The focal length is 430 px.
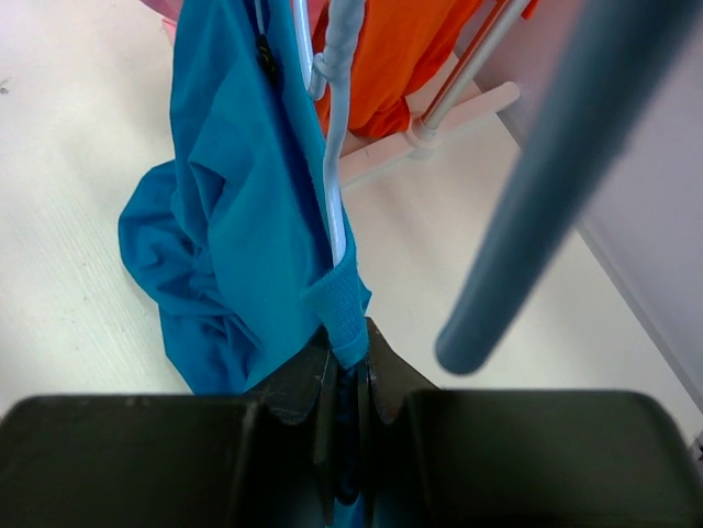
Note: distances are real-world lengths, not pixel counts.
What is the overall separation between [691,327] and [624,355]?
0.323 ft

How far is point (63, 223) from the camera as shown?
444mm

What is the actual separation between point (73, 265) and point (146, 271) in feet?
0.26

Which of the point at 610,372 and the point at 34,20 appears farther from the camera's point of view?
the point at 610,372

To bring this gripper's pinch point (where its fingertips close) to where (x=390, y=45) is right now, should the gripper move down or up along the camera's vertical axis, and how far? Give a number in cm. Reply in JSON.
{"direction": "up", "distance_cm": 19.7}

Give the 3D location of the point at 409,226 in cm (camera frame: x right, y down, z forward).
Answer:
(7.9, -4.6, 55.7)

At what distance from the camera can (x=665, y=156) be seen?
517mm

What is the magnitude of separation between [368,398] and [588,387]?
0.58m

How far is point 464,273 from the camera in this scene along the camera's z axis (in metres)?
0.56

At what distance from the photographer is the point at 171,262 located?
0.43 meters

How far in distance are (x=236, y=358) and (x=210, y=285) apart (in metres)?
0.08

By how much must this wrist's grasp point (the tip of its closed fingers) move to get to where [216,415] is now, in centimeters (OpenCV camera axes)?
(-1.2, -0.7, -11.0)

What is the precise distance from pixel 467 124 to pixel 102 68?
1.541 feet

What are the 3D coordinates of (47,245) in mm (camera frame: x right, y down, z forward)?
(-305, -17, 435)

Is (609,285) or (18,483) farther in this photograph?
(609,285)

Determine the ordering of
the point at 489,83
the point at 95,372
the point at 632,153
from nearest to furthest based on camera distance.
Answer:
1. the point at 95,372
2. the point at 632,153
3. the point at 489,83

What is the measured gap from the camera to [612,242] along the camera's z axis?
628 mm

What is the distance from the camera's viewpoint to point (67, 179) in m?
0.46

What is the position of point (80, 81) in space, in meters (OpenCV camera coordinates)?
(-0.304, -0.205, 0.487)

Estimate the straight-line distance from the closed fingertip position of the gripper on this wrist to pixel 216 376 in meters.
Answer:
0.32

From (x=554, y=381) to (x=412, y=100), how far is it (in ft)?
1.38

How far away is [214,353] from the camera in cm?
42.8

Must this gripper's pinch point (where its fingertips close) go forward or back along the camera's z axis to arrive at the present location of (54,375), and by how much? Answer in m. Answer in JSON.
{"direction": "forward", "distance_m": 0.259}

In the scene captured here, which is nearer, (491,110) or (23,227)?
(23,227)

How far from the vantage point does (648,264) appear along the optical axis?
59.8 centimetres

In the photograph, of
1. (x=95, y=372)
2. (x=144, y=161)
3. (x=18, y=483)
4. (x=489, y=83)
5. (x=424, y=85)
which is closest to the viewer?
(x=18, y=483)

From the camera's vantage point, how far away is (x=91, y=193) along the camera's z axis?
460 millimetres
